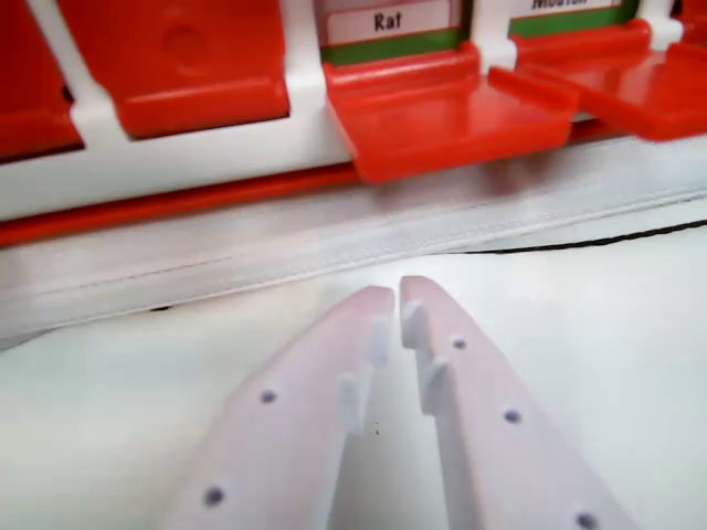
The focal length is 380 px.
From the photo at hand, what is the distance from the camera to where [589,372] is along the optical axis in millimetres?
98

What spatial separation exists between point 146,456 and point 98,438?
0.012 metres

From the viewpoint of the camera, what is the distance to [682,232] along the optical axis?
0.105 metres

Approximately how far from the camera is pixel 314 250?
0.082 metres

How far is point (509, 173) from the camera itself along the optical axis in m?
0.084

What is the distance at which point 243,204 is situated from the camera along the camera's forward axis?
0.252 ft

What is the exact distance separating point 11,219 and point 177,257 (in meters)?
0.027

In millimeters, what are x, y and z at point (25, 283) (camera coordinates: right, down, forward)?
(-64, 6, 75)

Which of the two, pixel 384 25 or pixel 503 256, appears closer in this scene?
pixel 384 25

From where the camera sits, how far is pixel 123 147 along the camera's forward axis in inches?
2.41

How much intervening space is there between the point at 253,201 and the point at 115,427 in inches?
2.49

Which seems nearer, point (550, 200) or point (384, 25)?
point (384, 25)

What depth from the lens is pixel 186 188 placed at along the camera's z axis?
69mm

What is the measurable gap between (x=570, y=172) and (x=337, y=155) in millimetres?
54

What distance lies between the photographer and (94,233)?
0.074 m

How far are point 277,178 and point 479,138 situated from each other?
1.71 inches

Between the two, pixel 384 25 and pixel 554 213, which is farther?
pixel 554 213

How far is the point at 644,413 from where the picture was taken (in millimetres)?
98

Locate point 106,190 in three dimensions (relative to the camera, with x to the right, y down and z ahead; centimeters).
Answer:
(-4.2, -1.0, 6.6)

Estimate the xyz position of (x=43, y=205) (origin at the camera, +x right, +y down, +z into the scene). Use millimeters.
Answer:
(-53, -8, 66)

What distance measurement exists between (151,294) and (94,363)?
3.0 cm
